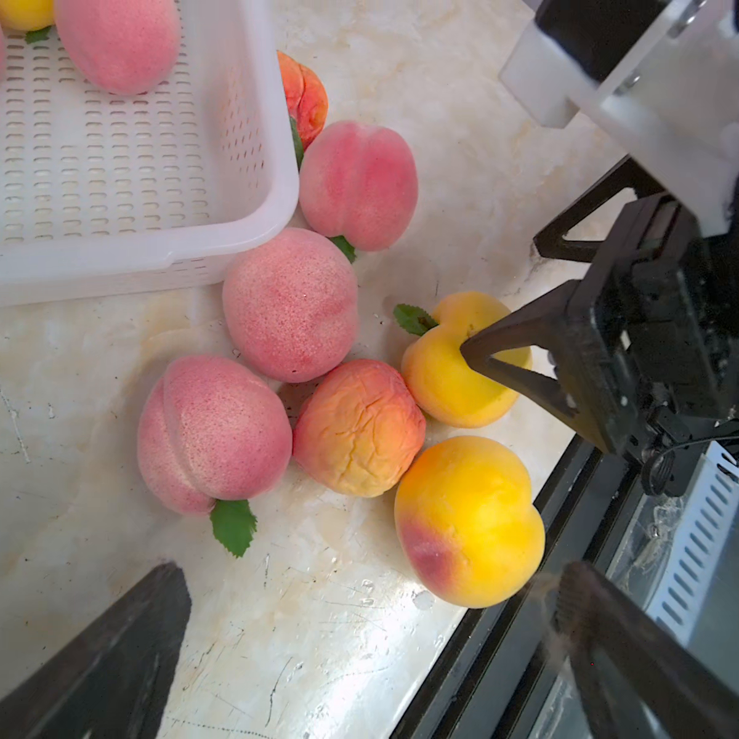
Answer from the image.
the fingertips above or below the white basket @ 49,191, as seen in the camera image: below
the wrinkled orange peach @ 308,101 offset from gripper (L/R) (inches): left: 1.6
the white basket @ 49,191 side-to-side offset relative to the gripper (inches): left: 8.2
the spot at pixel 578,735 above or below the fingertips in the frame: below
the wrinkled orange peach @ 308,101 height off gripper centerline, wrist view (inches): up: 4.2
